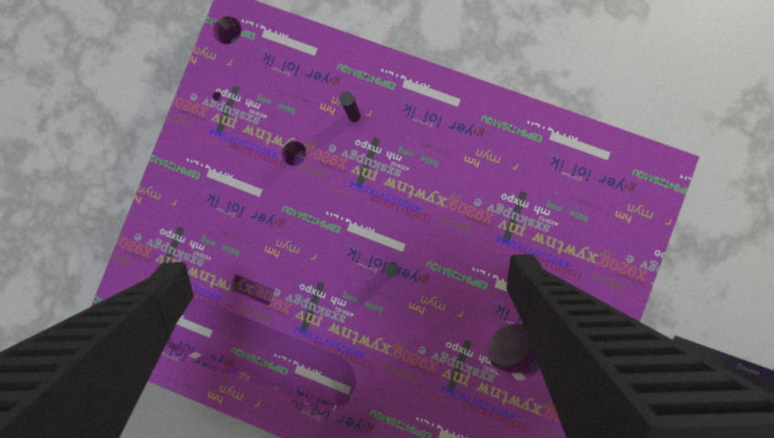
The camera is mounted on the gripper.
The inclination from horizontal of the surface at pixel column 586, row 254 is 0°.
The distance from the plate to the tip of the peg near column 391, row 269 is 1 centimetre.
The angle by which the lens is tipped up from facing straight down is 4°.
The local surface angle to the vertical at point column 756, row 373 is 0°.
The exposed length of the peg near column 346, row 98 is 2 centimetres.
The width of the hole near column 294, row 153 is 1 centimetre.
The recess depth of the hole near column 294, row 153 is 2 centimetres.
